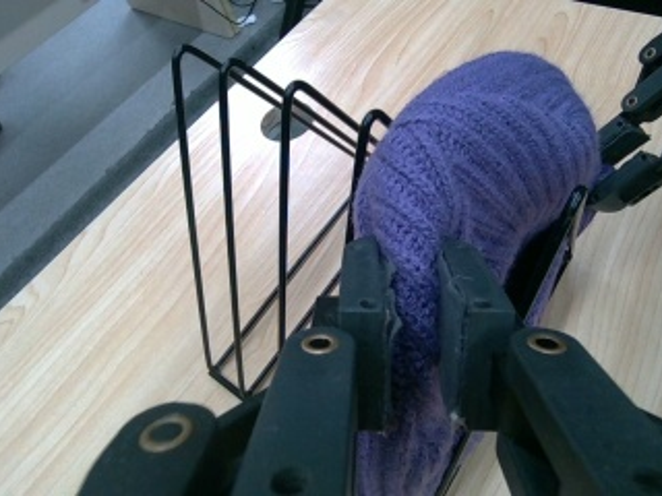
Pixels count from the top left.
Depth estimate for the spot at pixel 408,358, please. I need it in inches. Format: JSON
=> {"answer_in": 3.6}
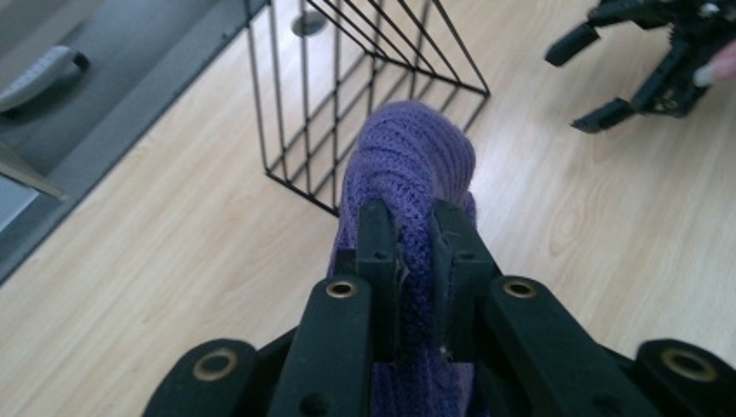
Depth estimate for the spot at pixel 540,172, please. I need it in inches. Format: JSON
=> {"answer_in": 13.3}
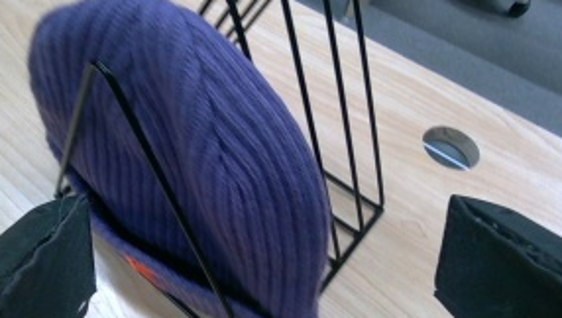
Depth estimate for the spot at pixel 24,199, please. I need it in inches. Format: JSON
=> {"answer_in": 11.4}
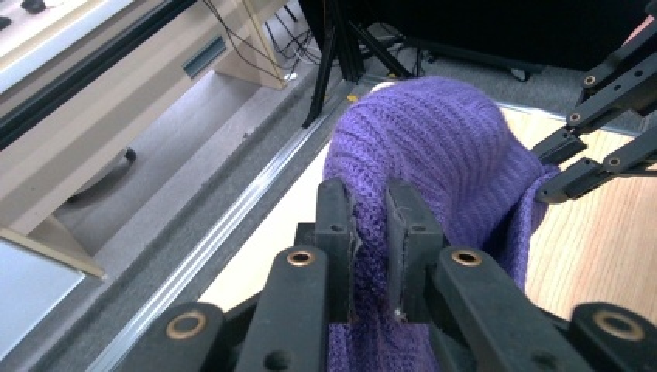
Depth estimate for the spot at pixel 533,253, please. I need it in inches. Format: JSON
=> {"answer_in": 15.1}
